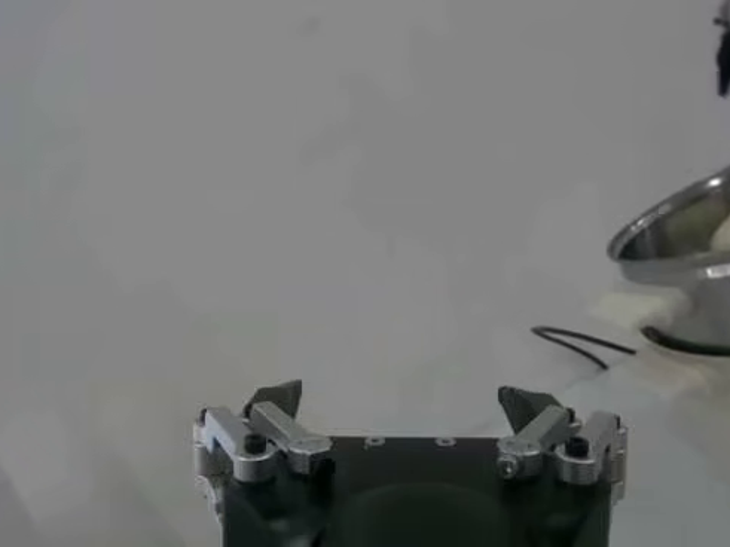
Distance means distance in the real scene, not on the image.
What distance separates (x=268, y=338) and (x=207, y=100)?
0.322 m

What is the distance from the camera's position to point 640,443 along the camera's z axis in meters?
0.507

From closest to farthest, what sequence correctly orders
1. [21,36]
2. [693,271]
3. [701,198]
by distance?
1. [693,271]
2. [701,198]
3. [21,36]

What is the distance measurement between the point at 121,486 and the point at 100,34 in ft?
1.953

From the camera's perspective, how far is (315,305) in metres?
0.668

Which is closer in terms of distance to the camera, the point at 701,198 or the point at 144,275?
the point at 701,198

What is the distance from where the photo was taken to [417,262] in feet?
2.204

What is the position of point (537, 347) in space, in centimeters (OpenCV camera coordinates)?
(24.4, 10.4, 68.7)

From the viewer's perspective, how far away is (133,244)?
649mm

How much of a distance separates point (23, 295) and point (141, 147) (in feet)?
0.811

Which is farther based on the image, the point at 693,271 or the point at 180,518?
the point at 180,518

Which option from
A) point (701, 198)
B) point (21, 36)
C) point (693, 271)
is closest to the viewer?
point (693, 271)

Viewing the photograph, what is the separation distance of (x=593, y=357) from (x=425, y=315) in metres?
0.247

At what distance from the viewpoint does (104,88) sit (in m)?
0.635

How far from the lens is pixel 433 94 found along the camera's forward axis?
658 millimetres

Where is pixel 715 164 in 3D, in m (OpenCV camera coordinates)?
(0.496, -0.154, 0.680)

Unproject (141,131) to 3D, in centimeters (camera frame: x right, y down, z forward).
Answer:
(-28.9, -18.4, 64.1)

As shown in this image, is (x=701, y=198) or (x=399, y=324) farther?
(x=399, y=324)

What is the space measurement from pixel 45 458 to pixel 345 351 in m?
0.426

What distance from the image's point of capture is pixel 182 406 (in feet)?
2.184

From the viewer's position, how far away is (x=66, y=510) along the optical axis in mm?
658

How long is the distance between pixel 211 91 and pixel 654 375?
0.592 m

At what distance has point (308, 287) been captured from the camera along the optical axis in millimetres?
666
